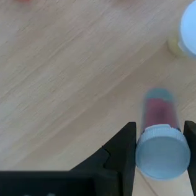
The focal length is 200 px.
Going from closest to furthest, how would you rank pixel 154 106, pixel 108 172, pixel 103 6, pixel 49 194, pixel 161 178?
pixel 49 194, pixel 108 172, pixel 161 178, pixel 154 106, pixel 103 6

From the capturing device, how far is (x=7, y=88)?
0.172 m

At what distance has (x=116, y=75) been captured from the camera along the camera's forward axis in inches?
5.93

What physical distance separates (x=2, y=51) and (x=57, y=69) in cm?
4.3

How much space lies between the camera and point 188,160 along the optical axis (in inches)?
3.23

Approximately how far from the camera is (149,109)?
0.123 m

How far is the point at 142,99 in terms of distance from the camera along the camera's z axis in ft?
0.491

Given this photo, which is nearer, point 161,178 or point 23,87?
point 161,178

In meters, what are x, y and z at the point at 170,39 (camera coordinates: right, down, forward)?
(0.051, -0.042, 0.136)

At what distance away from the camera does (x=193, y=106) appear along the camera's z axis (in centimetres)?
14.2

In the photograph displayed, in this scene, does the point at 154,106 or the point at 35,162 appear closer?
the point at 154,106

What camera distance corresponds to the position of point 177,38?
0.133 metres

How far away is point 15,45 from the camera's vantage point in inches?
6.42

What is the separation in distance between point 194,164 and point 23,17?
0.488 feet

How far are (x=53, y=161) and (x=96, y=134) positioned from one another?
0.043 meters

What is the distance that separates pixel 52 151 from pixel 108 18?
113 mm

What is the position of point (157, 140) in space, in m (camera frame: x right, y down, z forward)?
(0.026, 0.019, 0.085)

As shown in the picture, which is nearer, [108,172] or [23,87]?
[108,172]

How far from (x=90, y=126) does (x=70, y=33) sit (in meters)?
0.071

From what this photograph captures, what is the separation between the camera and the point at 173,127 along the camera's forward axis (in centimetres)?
9.5

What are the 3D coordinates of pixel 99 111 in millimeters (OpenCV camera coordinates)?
(2, 11, 159)

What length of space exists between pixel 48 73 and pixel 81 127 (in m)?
0.048

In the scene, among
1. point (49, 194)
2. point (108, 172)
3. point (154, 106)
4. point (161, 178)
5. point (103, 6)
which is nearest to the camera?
point (49, 194)
